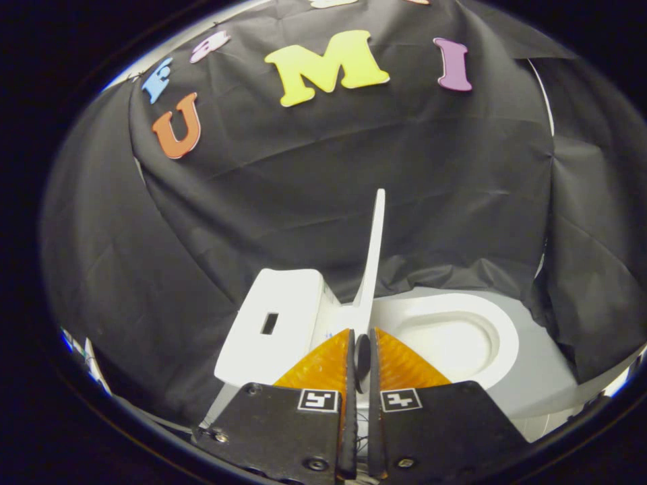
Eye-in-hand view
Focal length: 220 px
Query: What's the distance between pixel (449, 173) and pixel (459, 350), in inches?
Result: 30.1 in
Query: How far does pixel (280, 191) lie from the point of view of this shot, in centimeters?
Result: 91.0 cm
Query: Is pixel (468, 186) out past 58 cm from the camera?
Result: yes
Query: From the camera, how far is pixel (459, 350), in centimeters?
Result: 44.6 cm
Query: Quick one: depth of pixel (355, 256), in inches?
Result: 43.4 in
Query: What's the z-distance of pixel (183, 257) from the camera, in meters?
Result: 1.025 m
